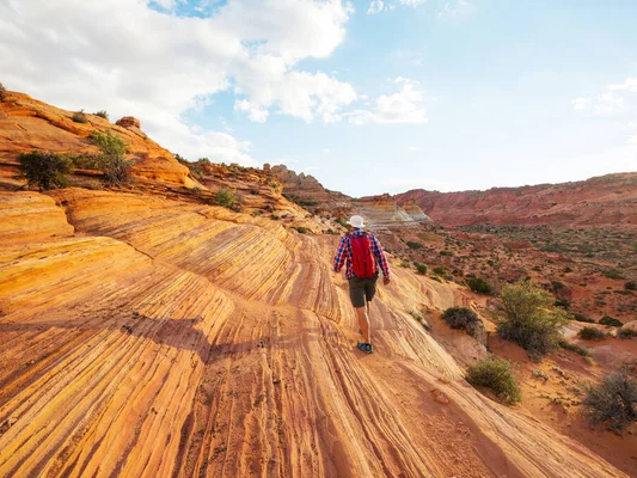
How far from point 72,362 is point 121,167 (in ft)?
37.5

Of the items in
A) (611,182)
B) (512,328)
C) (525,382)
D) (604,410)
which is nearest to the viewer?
(604,410)

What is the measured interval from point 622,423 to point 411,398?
517cm

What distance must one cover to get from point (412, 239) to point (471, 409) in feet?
123

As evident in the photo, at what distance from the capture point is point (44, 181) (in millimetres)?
8690

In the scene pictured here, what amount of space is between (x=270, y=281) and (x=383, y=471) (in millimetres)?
6082

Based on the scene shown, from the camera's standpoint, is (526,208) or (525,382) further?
(526,208)

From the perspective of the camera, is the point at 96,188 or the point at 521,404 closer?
the point at 521,404

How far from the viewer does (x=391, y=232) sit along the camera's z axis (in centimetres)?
4100

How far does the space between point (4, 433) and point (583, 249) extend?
164 feet

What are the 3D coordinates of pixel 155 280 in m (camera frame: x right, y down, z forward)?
(-3.51, 0.90, 6.14)

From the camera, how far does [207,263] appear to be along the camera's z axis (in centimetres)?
777

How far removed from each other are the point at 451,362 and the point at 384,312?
6.30 ft

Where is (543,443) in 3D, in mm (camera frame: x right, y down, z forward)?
(2890, 2636, 3361)

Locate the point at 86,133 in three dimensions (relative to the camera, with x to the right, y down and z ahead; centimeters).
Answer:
(-1284, -587, 1592)

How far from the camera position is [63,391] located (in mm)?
2911

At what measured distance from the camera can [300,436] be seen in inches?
115

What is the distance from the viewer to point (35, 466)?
7.27 ft

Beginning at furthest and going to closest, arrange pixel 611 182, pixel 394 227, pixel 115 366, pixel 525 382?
pixel 611 182
pixel 394 227
pixel 525 382
pixel 115 366

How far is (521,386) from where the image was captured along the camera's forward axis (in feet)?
22.1

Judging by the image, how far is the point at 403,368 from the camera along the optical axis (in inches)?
177

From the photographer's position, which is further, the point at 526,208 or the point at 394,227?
the point at 526,208

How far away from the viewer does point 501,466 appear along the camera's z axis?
109 inches
